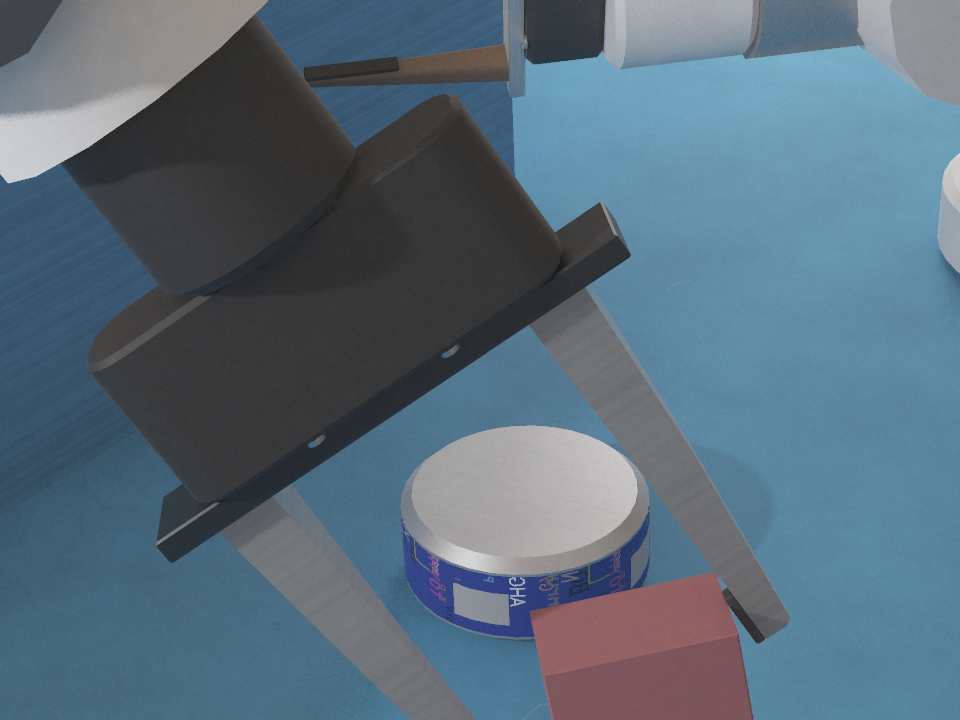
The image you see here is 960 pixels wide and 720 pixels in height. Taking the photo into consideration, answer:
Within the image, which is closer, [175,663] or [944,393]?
[175,663]

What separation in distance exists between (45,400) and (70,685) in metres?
0.126

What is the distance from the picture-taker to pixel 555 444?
0.725 m

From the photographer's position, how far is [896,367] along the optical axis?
82.3cm

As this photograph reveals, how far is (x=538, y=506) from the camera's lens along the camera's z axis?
0.694 metres

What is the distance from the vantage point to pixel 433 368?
426 mm

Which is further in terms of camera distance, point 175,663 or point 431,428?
point 431,428

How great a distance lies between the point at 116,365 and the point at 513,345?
440 millimetres

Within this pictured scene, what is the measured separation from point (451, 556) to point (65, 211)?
0.193m

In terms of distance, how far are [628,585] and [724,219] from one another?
0.286 metres

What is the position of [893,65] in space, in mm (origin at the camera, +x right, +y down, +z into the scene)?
(142, -101, 710)

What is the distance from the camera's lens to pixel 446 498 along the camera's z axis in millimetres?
700

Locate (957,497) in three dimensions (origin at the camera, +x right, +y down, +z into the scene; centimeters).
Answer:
(17.3, 5.0, 74.8)

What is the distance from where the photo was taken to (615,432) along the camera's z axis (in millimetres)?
441

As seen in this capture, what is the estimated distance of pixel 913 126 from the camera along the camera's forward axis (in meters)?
1.007

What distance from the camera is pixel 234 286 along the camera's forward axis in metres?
0.413

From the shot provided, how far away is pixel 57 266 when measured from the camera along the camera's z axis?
0.745 meters

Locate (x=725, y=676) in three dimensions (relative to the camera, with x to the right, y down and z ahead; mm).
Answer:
(54, 70, 455)

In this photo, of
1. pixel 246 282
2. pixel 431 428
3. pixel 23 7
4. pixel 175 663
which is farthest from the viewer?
pixel 431 428

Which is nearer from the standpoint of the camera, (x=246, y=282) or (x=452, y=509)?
(x=246, y=282)

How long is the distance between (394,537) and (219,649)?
0.082m

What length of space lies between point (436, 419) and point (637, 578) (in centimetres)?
13.8

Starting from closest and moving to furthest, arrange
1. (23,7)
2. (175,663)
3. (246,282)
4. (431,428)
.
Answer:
(23,7) → (246,282) → (175,663) → (431,428)
